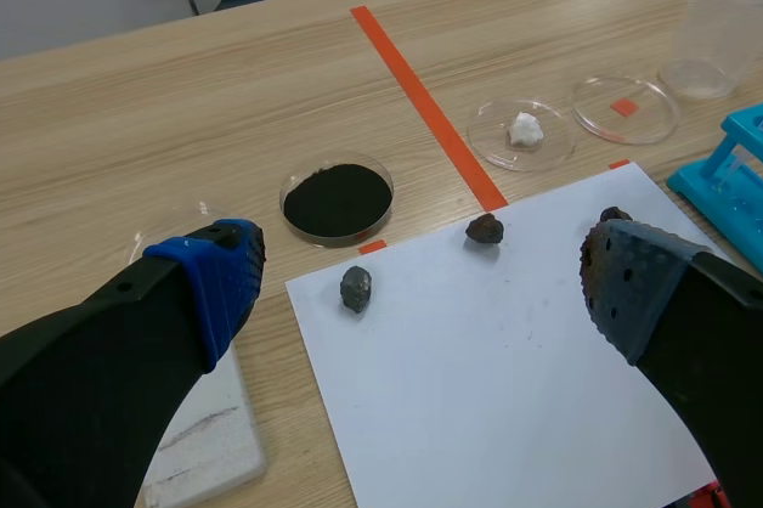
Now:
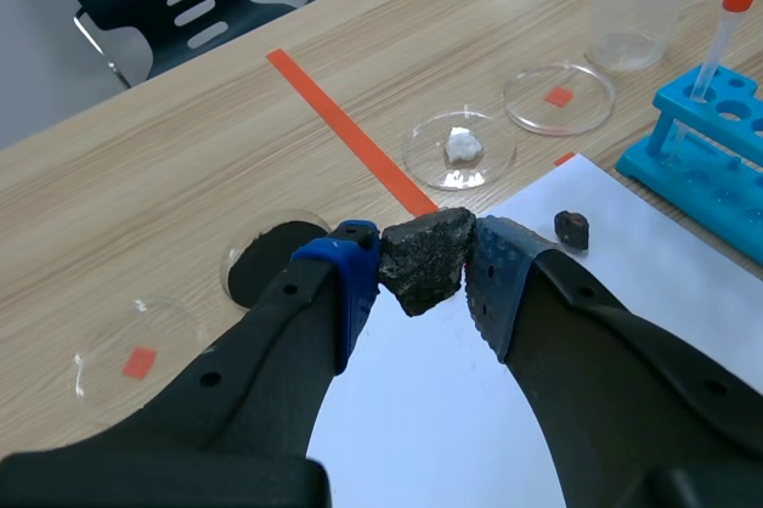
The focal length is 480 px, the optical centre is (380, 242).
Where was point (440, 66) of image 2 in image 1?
[516, 55]
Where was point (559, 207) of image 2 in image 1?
[609, 203]
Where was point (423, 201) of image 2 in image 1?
[479, 173]
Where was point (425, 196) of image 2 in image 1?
[482, 169]
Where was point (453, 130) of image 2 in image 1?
[520, 115]
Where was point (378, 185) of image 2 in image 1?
[439, 149]
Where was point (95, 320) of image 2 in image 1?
[153, 212]
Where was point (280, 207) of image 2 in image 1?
[343, 149]
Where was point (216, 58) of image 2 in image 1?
[302, 2]
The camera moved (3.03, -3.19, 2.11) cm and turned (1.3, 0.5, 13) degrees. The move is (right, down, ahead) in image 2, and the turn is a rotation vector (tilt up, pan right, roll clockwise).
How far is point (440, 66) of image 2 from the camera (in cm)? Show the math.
Same point in image 1: (516, 55)
Lens distortion: small
Corrected for the turn = (516, 55) rotated by (-1.3, -0.5, -13) degrees = (467, 43)
Disparity in x = 467 - 440 = 27 px
Pixels from centre = 467 - 380 = 87 px
Depth = (focal length * move right - pixels from centre * move ahead) / disparity = (480 * 3.03 - 87 * 2.11) / 27 = (1454.4 - 183.57) / 27 = 1270.83 / 27 = 47.1 cm
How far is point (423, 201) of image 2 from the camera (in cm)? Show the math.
Same point in image 1: (479, 173)
Lens distortion: small
Corrected for the turn = (479, 173) rotated by (-1.3, -0.5, -13) degrees = (458, 164)
Disparity in y = 164 - 201 = -37 px
Pixels from centre = 164 - 242 = -78 px
Depth = (focal length * move down - pixels from centre * move ahead) / disparity = (480 * (-3.19) - (-78) * 2.11) / (-37) = (-1531.2 - (-164.58)) / (-37) = -1366.62 / (-37) = 36.9 cm
